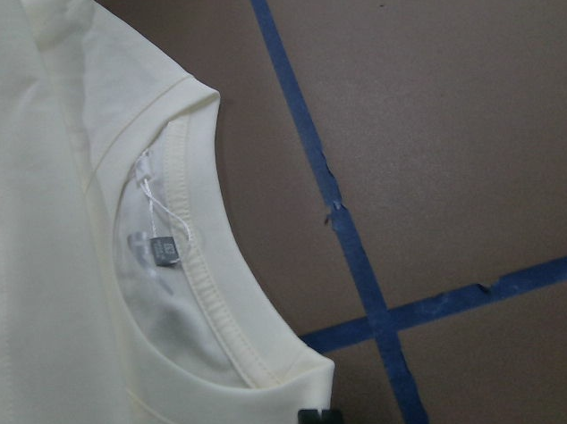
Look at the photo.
Q: In this image, which is closer: pixel <151, 277> or pixel <227, 135>?
A. pixel <227, 135> B. pixel <151, 277>
A: B
Q: Find which of pixel <498, 172> and pixel <278, 358> lies farther from the camera.
A. pixel <498, 172> B. pixel <278, 358>
A: A
Q: How much deeper does pixel <177, 40> sit in the image than pixel <32, 321>?
A. 8.2 cm B. 15.1 cm
A: A
Q: Estimate the camera's range to pixel <491, 48>.
A. 44.9 cm B. 24.0 cm
A: B
Q: Checking: how far is pixel <177, 40> from pixel <491, 48>?
A. 6.3 cm B. 19.2 cm C. 11.0 cm D. 3.6 cm
A: B
Q: Roughly how far is pixel <151, 277> from pixel <32, 321> in the actual scene?
A. 5.4 cm B. 2.7 cm
A: A
